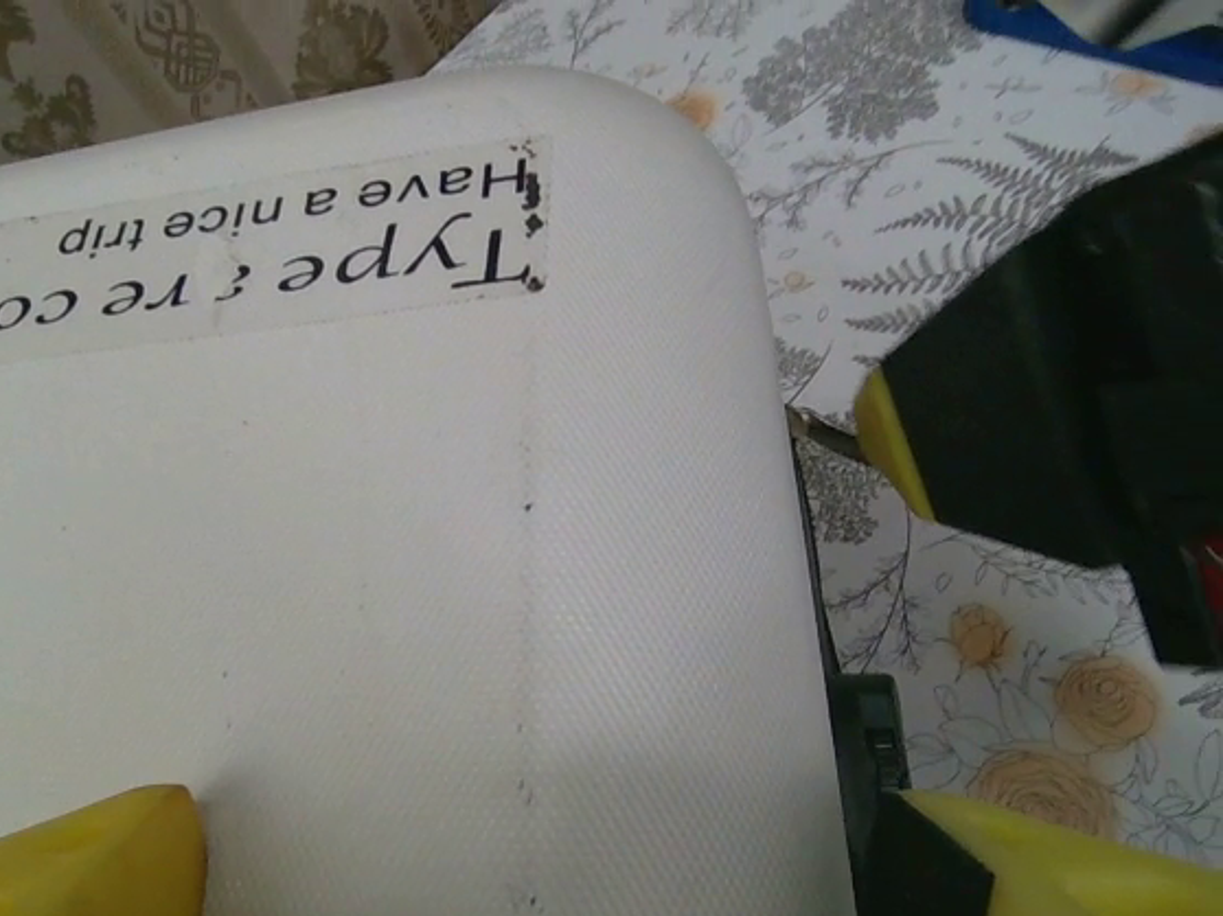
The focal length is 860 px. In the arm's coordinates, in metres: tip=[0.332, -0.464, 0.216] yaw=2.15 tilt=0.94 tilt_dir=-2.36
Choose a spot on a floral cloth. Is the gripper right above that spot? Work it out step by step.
Floral cloth: pixel (899, 143)
Spot straight below the gripper: (545, 839)
Gap right in the picture ≈ 0.111 m
Gap up in the picture ≈ 0.301 m
Picture right, in the arm's axes = (cos(yaw), sin(yaw)) = (cos(2.15), sin(2.15)) = (-0.547, 0.837)
Picture up, in the arm's axes = (-sin(yaw), cos(yaw)) = (-0.837, -0.547)
Move = gap right × picture right + gap up × picture up = 0.111 × (-0.547, 0.837) + 0.301 × (-0.837, -0.547) = (-0.313, -0.072) m
Target = tip + move = (0.332, -0.464) + (-0.313, -0.072) = (0.019, -0.536) m
Distance to move = √((-0.313)² + (-0.072)²) = 0.321 m
Lined up (within 0.02 m)? 0.321 ≥ 0.02, so no
